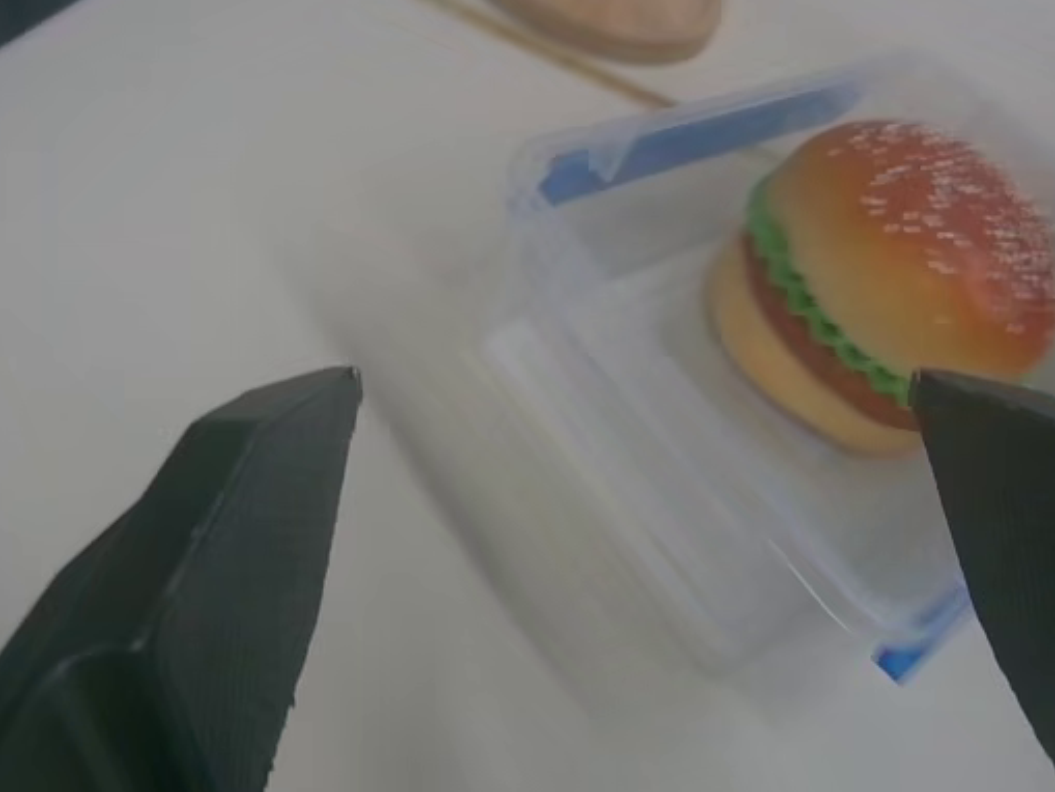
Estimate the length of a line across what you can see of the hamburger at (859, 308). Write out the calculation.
Real size ≈ 10.0 cm
Opposite edges: (767, 395), (1005, 173)
Apparent size = sqrt((1005 - 767)^2 + (395 - 173)^2) = 325 px
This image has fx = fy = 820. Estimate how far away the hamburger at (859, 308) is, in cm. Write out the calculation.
Depth = focal length * real size / apparent size = 820 * 10.0 / 325 = 25.2 cm
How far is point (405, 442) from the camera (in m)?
0.221
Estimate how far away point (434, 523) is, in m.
0.209
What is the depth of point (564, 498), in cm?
22.3
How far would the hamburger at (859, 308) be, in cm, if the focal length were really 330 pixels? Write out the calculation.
Depth = focal length * real size / apparent size = 330 * 10.0 / 325 = 10.2 cm
